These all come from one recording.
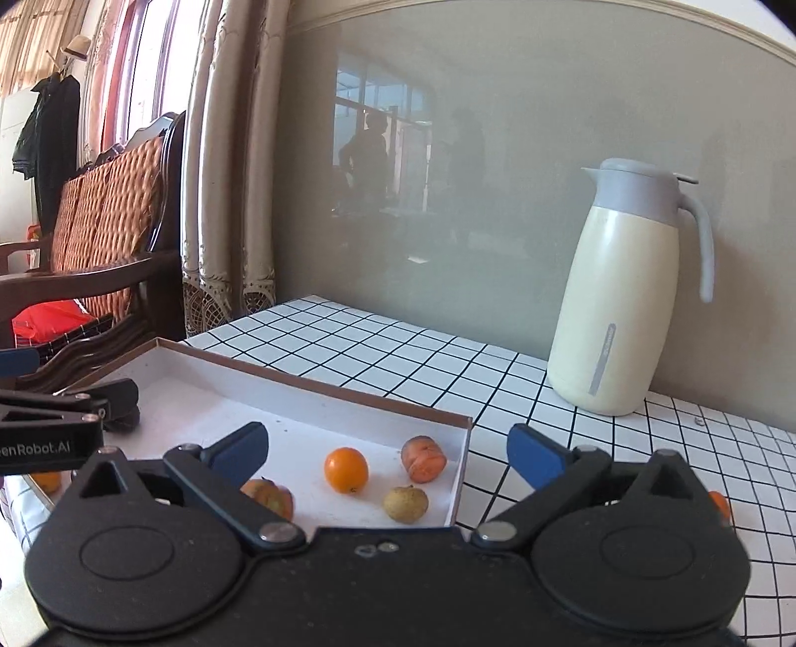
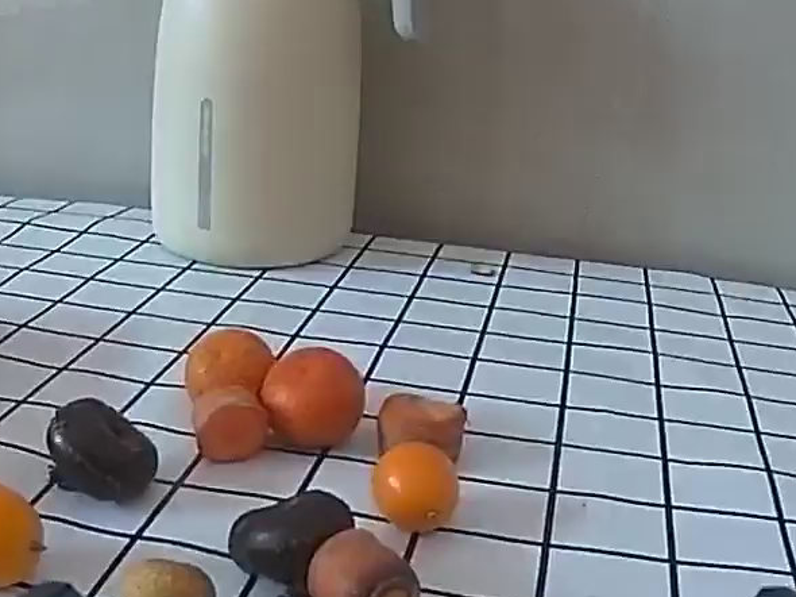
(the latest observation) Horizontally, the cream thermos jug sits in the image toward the left.
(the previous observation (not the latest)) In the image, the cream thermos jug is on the right.
